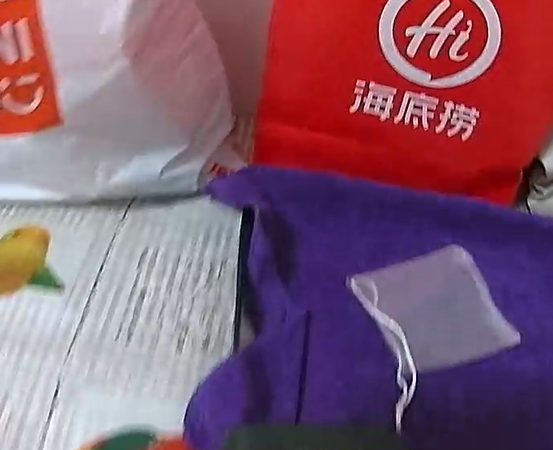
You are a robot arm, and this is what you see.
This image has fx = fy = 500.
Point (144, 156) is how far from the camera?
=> 33.2 cm
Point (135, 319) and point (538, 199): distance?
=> 38.0 cm
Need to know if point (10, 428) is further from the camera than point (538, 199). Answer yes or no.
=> no
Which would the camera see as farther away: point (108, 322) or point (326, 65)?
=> point (326, 65)
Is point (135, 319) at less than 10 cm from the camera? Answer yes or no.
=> no
